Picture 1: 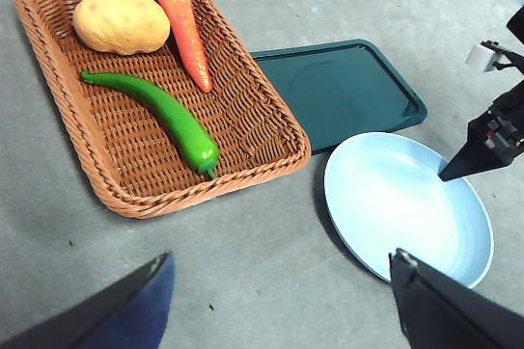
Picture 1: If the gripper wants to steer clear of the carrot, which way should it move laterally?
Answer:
Right
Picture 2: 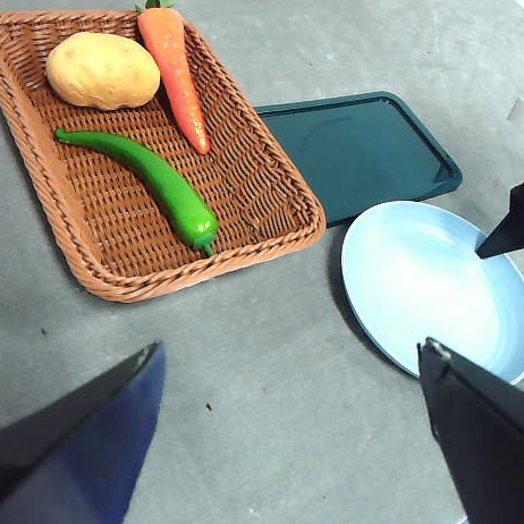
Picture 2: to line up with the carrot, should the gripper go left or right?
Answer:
Left
